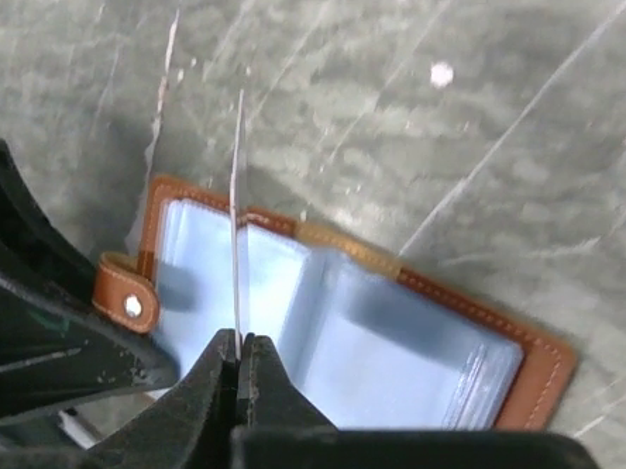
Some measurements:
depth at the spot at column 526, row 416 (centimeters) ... 18.5
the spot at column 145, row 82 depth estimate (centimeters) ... 26.3
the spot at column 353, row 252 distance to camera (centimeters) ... 21.5
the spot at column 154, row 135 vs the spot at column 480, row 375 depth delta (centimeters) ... 8.3
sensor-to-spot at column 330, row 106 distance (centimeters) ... 21.3
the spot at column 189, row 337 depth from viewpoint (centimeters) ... 24.0
